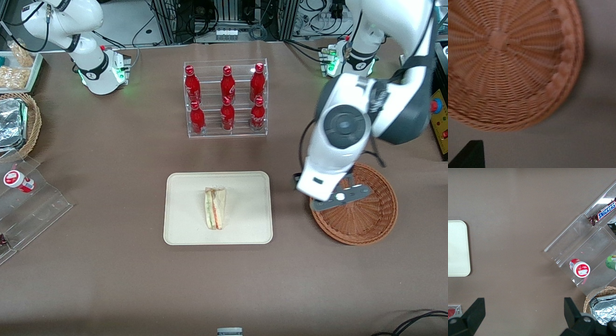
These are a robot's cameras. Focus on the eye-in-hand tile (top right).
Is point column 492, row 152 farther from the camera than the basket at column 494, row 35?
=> yep
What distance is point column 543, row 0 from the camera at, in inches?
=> 16.1
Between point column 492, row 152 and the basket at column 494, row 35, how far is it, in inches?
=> 8.9
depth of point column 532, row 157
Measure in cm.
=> 50.9
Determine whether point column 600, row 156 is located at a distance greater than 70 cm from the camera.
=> nope
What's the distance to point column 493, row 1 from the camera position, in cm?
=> 43.6
